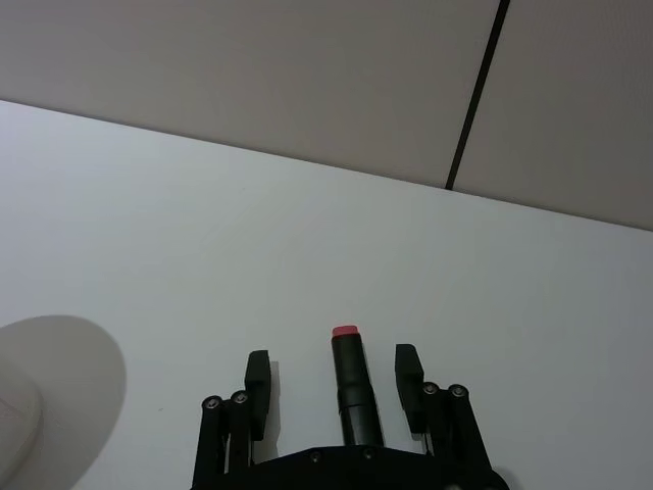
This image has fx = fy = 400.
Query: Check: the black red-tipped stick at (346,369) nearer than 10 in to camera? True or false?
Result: true
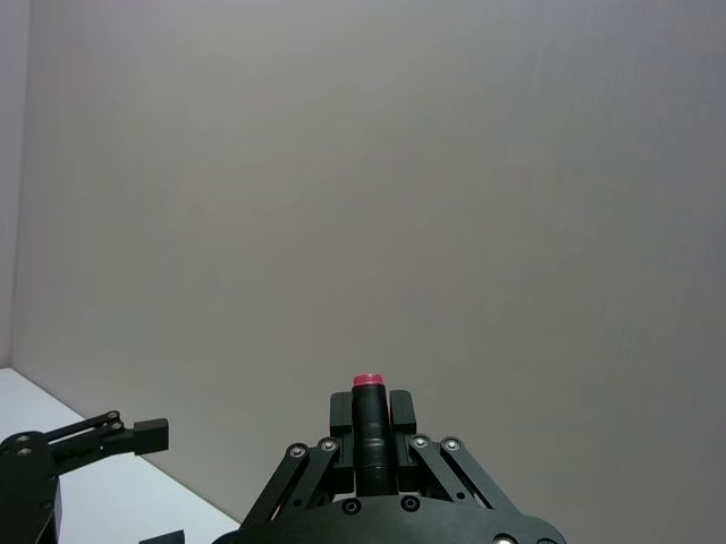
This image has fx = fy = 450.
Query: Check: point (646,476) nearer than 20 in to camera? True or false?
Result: true
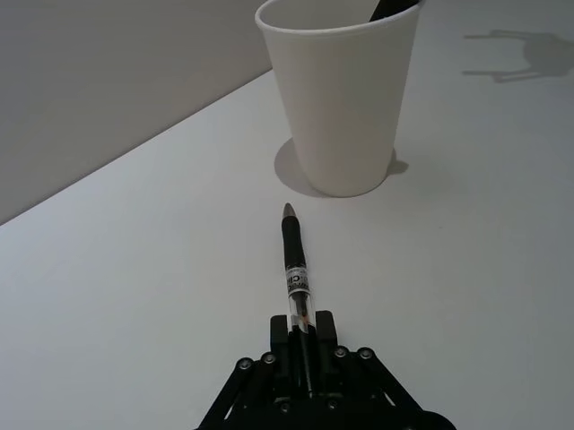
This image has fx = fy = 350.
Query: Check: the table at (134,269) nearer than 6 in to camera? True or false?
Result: false
